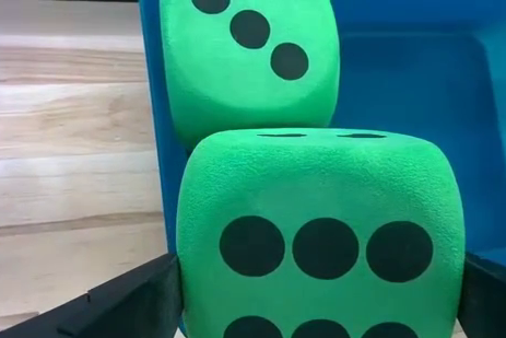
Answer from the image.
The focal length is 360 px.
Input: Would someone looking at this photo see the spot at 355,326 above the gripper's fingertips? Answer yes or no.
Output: no
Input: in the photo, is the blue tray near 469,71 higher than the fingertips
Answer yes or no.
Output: yes
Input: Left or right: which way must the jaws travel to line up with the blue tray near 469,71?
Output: right
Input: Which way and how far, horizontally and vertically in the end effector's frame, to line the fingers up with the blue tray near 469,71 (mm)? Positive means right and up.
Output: (126, 56)
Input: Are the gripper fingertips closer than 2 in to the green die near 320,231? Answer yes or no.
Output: yes
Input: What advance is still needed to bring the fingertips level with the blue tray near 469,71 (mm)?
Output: 183
